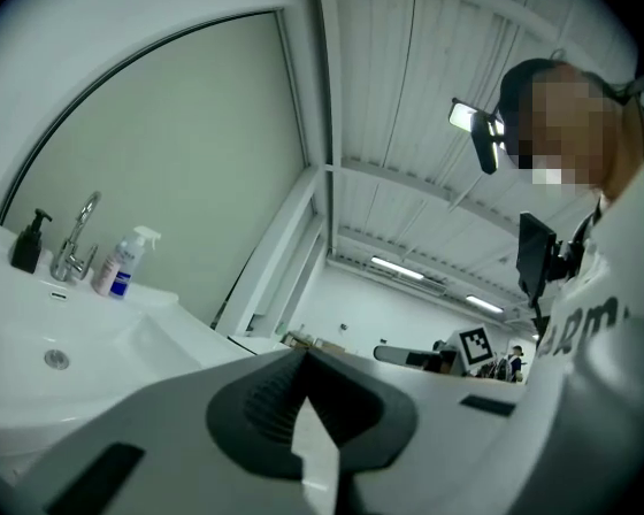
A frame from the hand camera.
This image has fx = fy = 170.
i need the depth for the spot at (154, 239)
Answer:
41 cm.
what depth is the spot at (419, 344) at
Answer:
363 cm.
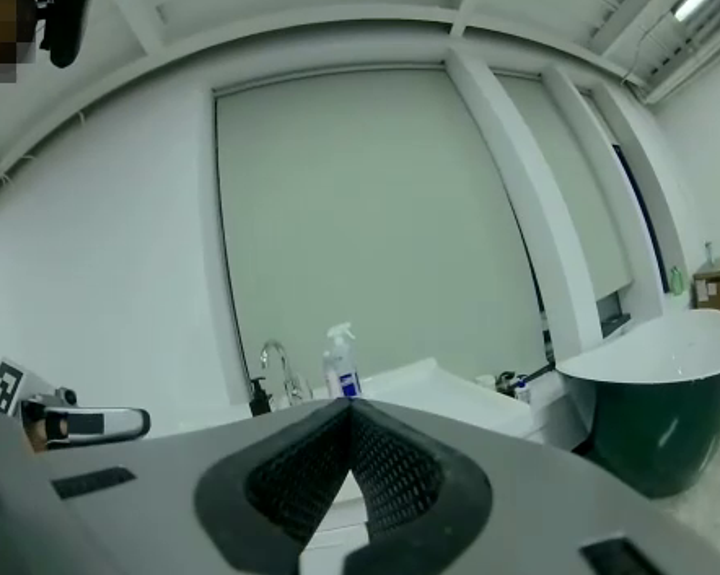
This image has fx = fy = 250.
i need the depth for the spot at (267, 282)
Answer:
103 cm.
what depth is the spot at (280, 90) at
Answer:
115 cm.
